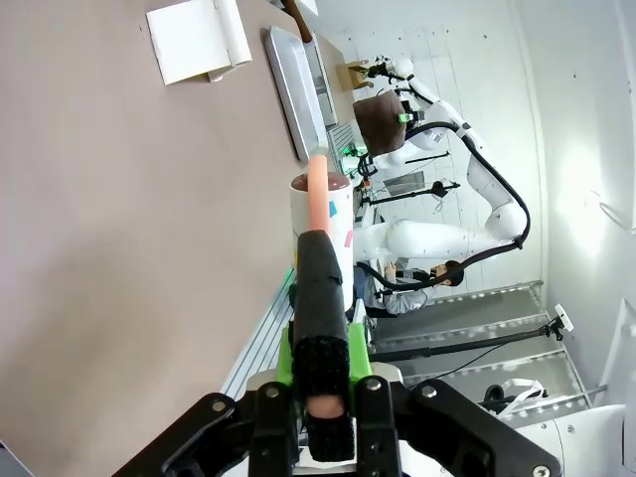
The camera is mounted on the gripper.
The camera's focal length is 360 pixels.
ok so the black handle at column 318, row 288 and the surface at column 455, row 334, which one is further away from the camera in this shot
surface at column 455, row 334

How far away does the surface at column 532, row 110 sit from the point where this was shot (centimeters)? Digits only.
335.7

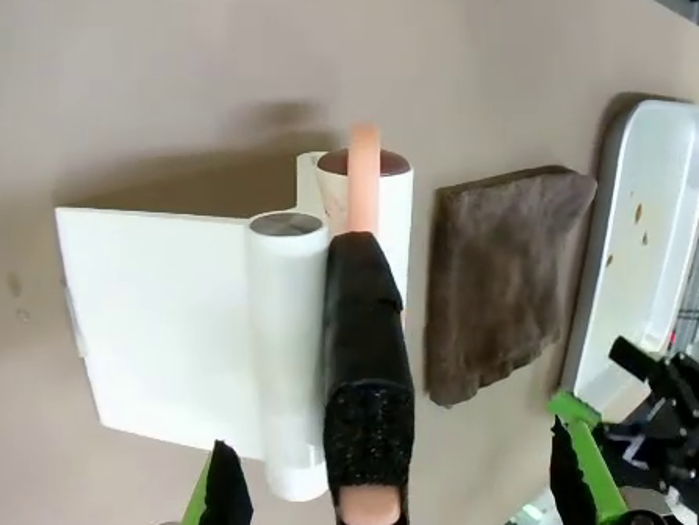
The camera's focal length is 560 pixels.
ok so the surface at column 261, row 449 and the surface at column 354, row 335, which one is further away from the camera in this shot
surface at column 261, row 449

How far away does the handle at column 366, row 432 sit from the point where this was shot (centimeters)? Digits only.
11.7

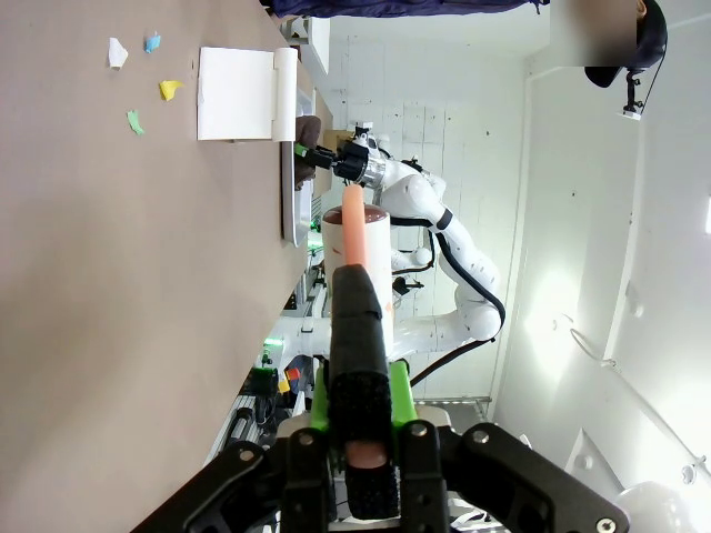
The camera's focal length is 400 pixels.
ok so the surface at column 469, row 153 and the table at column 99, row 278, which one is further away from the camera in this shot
surface at column 469, row 153

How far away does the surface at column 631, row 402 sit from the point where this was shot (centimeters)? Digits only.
195.9

